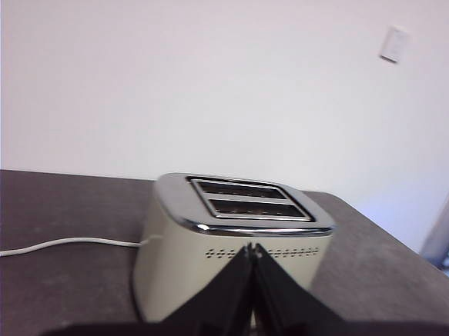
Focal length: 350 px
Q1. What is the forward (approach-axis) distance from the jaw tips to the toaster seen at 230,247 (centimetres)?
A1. 23.5

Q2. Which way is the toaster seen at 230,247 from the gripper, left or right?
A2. left

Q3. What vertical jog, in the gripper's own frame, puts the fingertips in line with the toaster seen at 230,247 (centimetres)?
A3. down: 13.5

